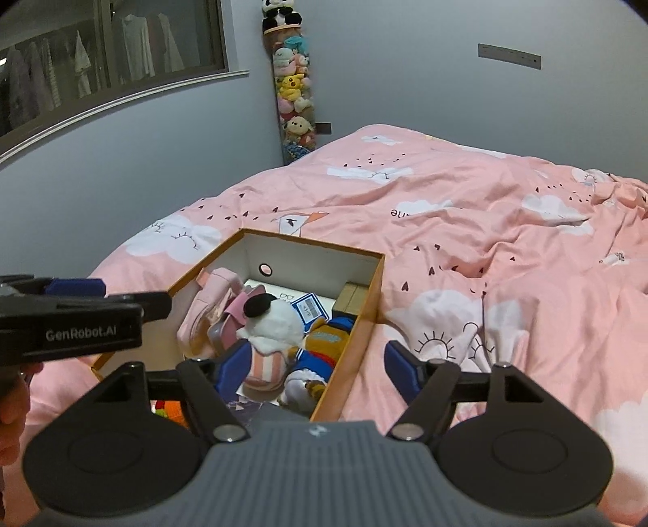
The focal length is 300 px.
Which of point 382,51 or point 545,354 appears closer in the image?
point 545,354

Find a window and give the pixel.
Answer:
[101, 61]

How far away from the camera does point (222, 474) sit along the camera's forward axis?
0.141 feet

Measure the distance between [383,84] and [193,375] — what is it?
2.040m

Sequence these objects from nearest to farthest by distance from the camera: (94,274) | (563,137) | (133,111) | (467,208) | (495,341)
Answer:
1. (495,341)
2. (94,274)
3. (467,208)
4. (133,111)
5. (563,137)

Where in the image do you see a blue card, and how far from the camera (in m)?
(309, 309), 0.402 m

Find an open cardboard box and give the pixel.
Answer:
[366,316]

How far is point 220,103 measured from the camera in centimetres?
151.0

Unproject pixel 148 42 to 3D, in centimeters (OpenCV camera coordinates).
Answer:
(-88.4, -120.3, 104.4)

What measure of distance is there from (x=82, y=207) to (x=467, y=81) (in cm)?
214.0

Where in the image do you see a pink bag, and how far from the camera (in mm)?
(209, 299), 349 mm

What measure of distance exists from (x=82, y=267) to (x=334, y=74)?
74.19 inches

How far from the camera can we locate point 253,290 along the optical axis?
1.248 feet

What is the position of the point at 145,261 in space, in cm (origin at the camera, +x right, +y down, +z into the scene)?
(-25.0, -1.8, 38.9)

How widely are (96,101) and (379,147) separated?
4.106 ft

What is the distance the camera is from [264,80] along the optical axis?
1729mm

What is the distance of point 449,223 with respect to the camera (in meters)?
0.533

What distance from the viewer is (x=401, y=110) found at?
168.7cm

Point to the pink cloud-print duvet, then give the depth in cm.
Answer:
(506, 243), 47.5 cm

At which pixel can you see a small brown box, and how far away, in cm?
[348, 293], 39.8 cm

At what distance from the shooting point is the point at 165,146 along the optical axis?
4.315 ft

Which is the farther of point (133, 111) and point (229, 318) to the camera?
point (133, 111)

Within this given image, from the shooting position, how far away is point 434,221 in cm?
54.4
